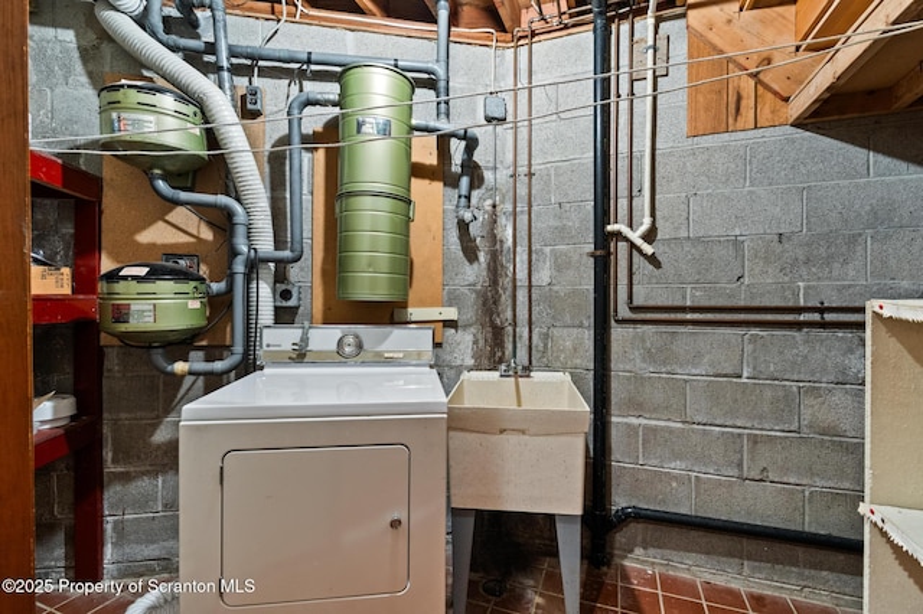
Would you mind estimating how wide the copper pipe at pixel (528, 203) is? -> 2cm
Could you tell me how long the copper pipe at pixel (528, 203) is in the real world? -> 122cm
Along whichever side is longest, how long is the concrete block at pixel (678, 352)? -> 43cm
